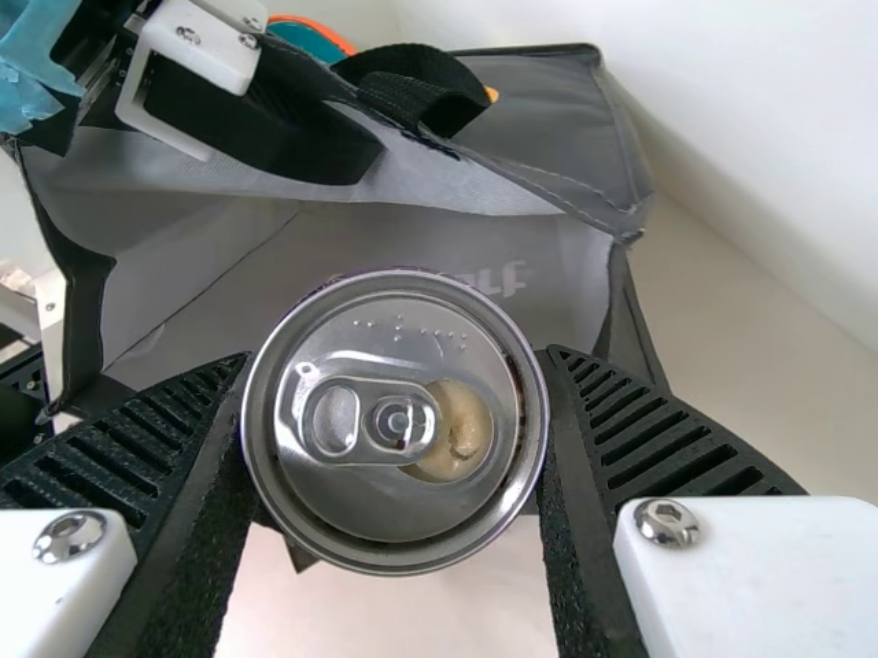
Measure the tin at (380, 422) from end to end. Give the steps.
Actual size ~ 5.5 cm
Endpoints: (242, 422), (548, 422)
Size in pixels = 548 - 242 = 306 px
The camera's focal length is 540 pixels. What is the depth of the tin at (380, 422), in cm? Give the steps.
Depth = focal length * actual size / size in pixels = 540 * 5.5 / 306 = 9.7 cm
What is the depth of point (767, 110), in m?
0.349
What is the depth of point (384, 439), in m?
0.095
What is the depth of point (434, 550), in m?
0.095
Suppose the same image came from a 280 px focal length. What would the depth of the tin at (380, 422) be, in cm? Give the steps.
Depth = focal length * actual size / size in pixels = 280 * 5.5 / 306 = 5.0 cm
